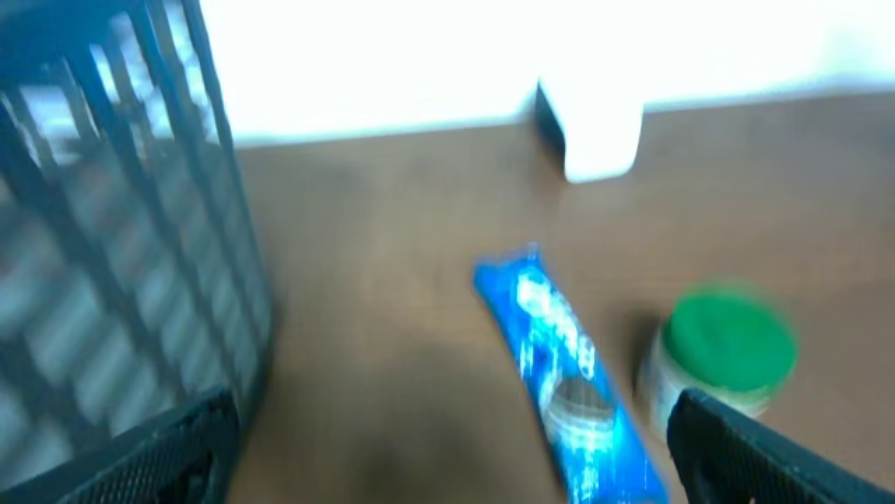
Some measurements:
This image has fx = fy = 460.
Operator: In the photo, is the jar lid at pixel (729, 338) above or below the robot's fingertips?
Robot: above
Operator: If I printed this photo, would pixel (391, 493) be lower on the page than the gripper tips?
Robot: yes
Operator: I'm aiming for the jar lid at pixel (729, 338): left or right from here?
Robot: right
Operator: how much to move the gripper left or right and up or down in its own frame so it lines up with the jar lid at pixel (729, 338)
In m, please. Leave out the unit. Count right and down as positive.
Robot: (0.156, 0.081)
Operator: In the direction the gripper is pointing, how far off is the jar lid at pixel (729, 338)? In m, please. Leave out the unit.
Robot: 0.135
